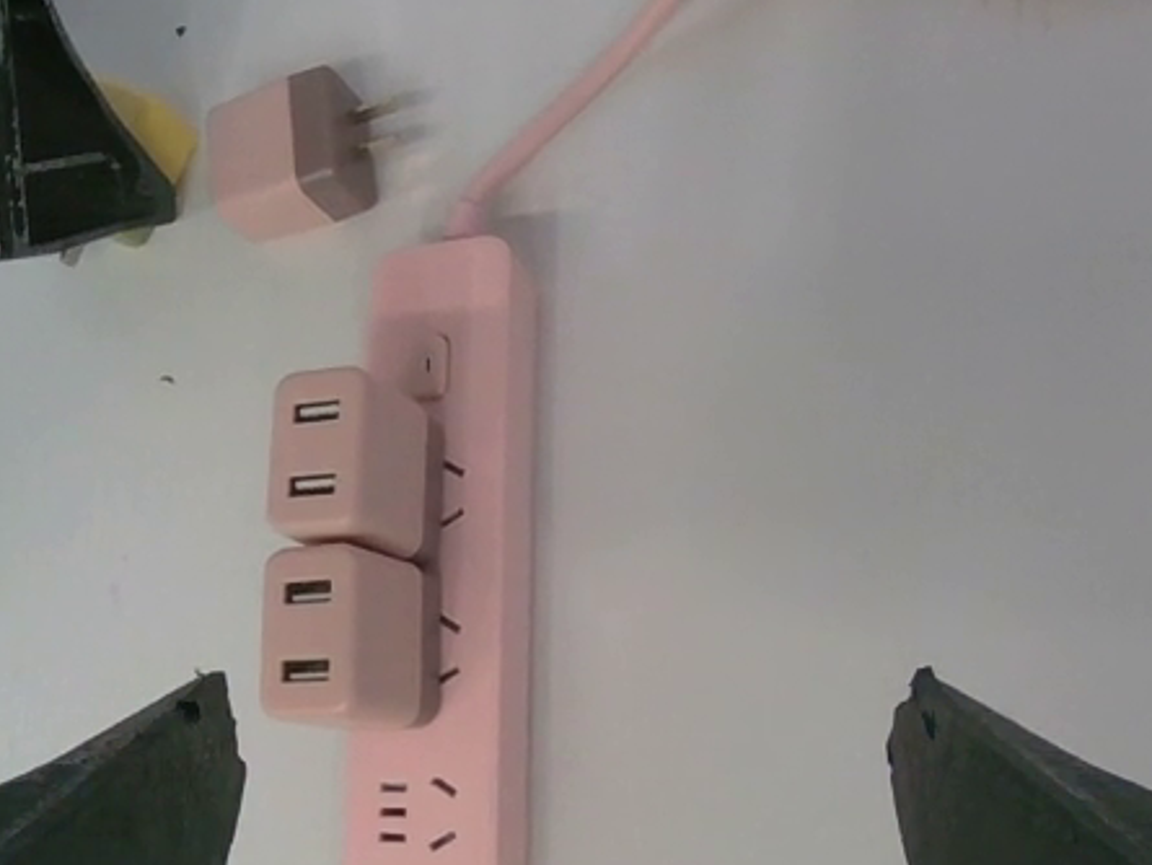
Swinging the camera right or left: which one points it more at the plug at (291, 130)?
left
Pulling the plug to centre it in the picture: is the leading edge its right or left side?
right
